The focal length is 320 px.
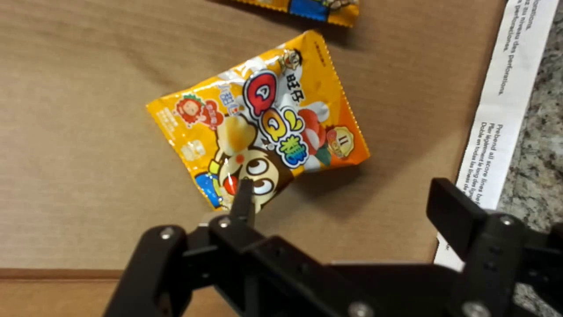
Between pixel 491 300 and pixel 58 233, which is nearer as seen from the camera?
pixel 491 300

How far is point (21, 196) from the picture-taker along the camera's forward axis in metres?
0.18

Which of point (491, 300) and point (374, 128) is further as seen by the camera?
point (374, 128)

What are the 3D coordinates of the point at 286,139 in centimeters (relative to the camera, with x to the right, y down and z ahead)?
(0.2, -1.2, 19.7)

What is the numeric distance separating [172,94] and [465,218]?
15.7 cm

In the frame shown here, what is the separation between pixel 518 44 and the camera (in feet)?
0.77

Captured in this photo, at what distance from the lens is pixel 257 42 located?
0.20 meters

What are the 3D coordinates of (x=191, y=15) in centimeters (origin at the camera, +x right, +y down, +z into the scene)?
(-5.2, -8.1, 18.3)

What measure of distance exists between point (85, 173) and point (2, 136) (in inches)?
1.67

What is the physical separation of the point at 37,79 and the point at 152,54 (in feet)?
0.19

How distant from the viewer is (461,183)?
26.1cm

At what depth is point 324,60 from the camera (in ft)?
0.68

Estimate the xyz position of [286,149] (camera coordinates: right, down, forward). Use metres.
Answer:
(0.002, -0.006, 0.196)

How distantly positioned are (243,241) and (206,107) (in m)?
0.10

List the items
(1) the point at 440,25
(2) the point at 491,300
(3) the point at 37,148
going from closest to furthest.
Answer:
(2) the point at 491,300 → (3) the point at 37,148 → (1) the point at 440,25

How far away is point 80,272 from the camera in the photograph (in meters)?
0.19

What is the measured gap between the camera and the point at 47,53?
16.7 centimetres

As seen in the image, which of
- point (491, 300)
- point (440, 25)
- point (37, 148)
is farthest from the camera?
point (440, 25)

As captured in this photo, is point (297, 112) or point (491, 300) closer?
point (491, 300)

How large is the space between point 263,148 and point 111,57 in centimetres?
9.7

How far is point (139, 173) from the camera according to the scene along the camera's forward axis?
0.626 ft

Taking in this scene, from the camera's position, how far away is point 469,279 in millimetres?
78

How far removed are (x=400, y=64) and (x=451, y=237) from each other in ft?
0.44
